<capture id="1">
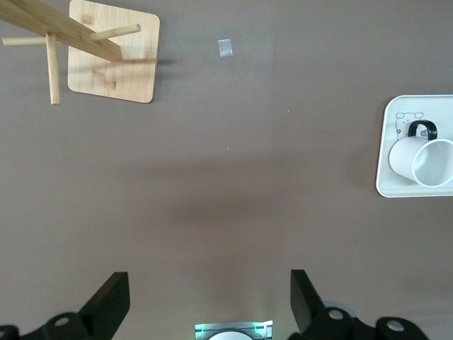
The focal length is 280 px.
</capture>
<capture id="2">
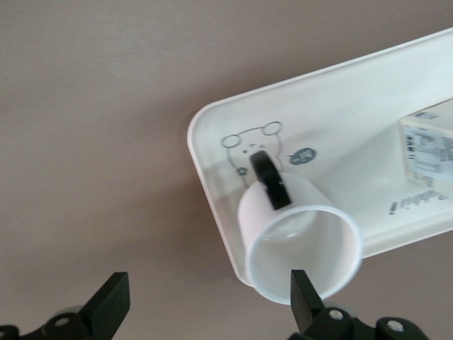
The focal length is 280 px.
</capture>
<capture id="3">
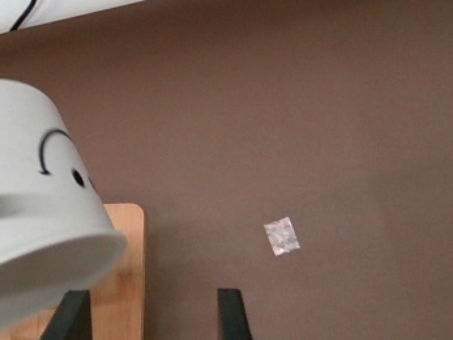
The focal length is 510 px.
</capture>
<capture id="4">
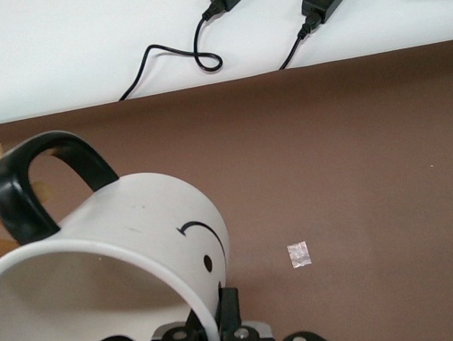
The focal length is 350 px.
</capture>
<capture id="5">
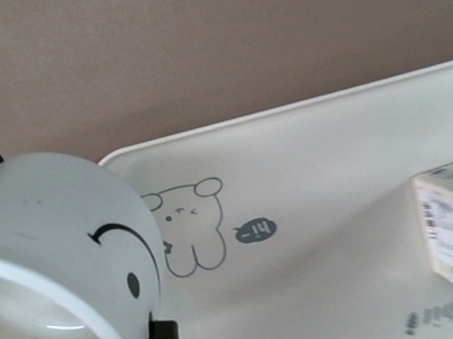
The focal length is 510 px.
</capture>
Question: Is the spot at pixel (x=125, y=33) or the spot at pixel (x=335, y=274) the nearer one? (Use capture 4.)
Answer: the spot at pixel (x=335, y=274)

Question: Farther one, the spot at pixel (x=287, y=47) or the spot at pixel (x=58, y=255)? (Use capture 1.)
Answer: the spot at pixel (x=58, y=255)

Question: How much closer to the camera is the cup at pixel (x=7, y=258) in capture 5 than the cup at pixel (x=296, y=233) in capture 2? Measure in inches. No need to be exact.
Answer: 8 in

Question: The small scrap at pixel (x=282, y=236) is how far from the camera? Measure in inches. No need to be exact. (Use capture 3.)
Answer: 18 in

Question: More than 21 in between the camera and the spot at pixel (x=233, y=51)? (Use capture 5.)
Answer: no

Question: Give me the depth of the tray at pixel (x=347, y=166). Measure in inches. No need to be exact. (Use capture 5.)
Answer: 14 in

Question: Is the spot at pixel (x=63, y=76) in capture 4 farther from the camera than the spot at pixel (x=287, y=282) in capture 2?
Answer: yes

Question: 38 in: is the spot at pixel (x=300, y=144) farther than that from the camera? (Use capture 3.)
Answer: no

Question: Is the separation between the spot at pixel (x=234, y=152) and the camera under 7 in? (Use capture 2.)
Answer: no

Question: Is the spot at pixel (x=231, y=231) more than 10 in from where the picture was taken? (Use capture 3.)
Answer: yes

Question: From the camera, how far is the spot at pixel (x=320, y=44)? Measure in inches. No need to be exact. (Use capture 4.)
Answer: 22 in

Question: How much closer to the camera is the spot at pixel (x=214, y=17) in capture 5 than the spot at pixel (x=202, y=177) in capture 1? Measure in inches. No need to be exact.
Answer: 10 in

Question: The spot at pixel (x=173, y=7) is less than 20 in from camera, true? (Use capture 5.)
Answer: yes

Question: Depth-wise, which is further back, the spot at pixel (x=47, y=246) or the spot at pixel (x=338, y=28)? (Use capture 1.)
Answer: the spot at pixel (x=47, y=246)

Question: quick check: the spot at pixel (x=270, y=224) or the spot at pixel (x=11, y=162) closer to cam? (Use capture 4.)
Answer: the spot at pixel (x=11, y=162)

